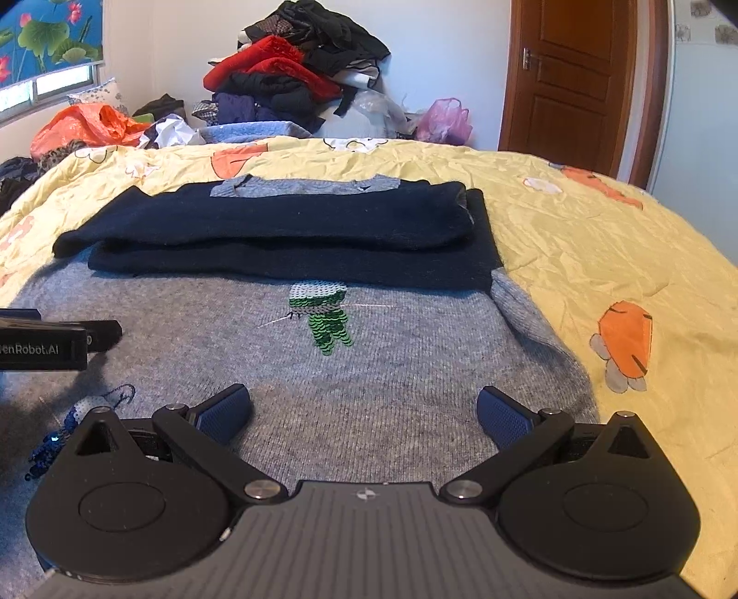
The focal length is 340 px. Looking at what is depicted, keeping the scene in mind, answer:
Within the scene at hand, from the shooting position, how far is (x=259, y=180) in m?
0.364

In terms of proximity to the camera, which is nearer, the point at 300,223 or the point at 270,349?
the point at 270,349

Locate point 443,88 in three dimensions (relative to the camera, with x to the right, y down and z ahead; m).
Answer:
(0.464, -1.340, 1.747)

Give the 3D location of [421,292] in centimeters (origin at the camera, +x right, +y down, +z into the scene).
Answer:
(3.2, -0.9, 19.9)

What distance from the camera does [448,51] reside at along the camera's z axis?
1.593 meters

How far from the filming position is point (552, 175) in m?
0.445

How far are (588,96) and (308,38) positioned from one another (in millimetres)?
1708

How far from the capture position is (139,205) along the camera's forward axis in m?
0.286

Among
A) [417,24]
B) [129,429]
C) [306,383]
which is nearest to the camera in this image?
[129,429]

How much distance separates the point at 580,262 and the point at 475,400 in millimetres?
184

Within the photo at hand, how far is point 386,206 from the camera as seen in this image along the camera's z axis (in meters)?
0.260

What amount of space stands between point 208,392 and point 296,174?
31.3 cm

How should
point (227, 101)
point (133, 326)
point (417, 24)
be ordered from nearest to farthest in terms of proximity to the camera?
point (133, 326) → point (227, 101) → point (417, 24)

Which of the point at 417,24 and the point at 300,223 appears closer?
the point at 300,223

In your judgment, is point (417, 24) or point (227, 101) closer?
point (227, 101)

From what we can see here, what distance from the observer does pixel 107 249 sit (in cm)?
21.6

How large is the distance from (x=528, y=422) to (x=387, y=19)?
2.270m

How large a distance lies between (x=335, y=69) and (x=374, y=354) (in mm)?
1705

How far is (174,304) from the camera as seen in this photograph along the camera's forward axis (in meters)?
0.186

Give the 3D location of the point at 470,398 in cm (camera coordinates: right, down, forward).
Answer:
(4.4, 3.8, 13.8)

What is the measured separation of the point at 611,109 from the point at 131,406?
258.3 cm

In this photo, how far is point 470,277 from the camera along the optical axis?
0.201m

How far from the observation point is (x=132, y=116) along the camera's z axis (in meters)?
1.737
